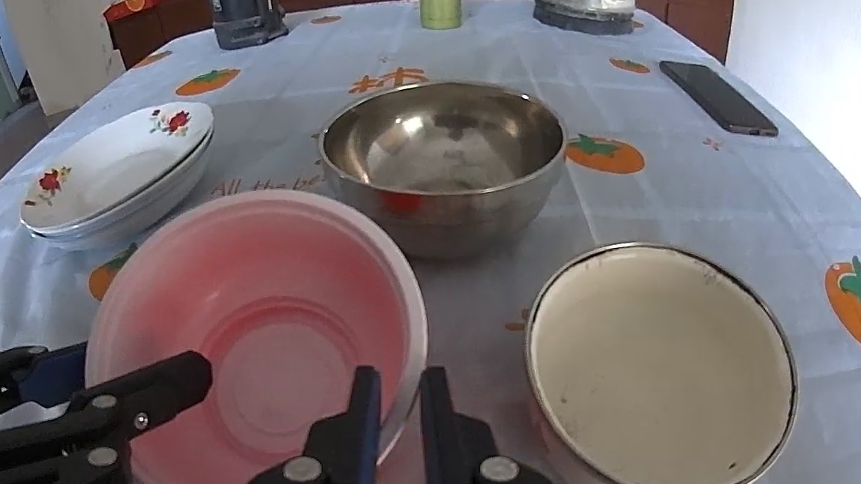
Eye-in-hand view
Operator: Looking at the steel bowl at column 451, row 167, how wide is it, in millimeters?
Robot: about 107 millimeters
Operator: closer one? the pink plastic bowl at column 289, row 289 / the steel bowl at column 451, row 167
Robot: the pink plastic bowl
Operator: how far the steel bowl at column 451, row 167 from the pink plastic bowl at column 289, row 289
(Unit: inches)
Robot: about 4.7 inches
